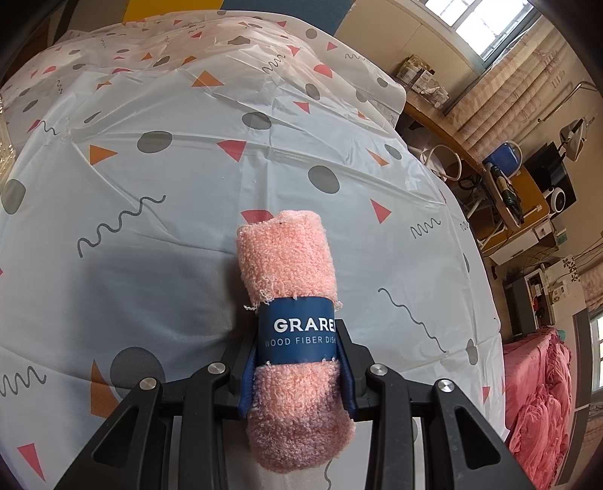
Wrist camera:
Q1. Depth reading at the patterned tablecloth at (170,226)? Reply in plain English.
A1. Around 12.7 cm.

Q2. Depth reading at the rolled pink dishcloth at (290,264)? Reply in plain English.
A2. Around 9.7 cm.

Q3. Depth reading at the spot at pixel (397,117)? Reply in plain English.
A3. Around 45.9 cm.

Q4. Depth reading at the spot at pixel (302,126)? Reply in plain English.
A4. Around 22.3 cm.

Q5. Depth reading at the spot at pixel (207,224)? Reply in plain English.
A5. Around 13.7 cm.

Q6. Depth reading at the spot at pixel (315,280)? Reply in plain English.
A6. Around 9.7 cm.

